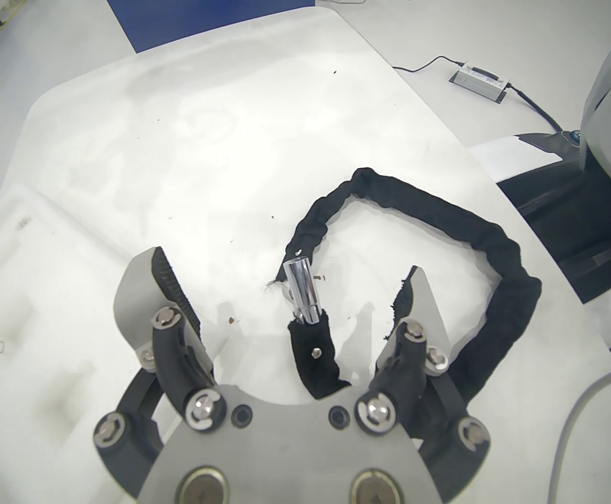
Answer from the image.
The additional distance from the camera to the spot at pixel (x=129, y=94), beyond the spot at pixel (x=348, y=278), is 15 centimetres.
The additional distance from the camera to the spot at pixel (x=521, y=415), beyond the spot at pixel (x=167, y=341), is 7 centimetres.
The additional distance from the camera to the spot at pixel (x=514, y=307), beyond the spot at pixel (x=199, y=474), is 11 centimetres.
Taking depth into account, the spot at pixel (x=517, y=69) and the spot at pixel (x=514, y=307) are 199 centimetres apart.
